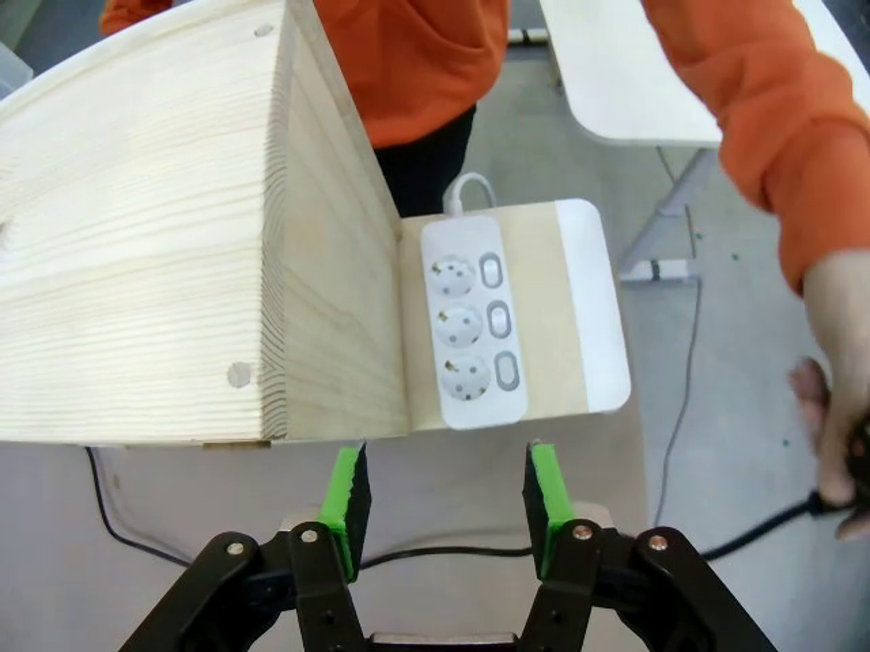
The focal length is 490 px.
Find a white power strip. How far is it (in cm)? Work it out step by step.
Pixel: (472, 315)
Endpoints: (457, 217), (487, 425)
Size in the image = sqrt((487 - 457)^2 + (425 - 217)^2) = 210 px
True size ≈ 17.8 cm
Depth = focal length * true size / size in the image = 490 * 17.8 / 210 = 41.5 cm
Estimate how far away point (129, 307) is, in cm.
14.9
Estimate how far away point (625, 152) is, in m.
1.505
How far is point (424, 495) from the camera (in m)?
0.458
